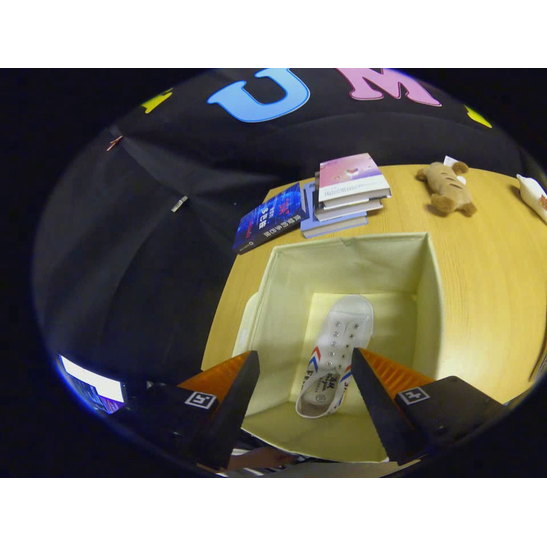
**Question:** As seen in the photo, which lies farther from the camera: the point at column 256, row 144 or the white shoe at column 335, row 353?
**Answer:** point at column 256, row 144

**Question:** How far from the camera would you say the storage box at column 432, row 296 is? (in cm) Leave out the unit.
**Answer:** 13.6

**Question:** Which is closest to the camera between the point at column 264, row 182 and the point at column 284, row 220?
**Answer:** point at column 284, row 220

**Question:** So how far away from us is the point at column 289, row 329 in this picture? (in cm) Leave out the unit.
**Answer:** 27.2

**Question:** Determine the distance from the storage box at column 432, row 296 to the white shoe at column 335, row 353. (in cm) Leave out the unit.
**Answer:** 17.5

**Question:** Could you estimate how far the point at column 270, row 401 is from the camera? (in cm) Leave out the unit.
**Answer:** 22.2

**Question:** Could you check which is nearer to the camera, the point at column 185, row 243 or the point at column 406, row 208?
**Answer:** point at column 406, row 208

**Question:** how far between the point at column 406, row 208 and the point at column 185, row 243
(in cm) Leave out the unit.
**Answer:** 90.7

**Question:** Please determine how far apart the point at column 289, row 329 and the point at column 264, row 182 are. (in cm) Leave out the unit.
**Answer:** 78.3

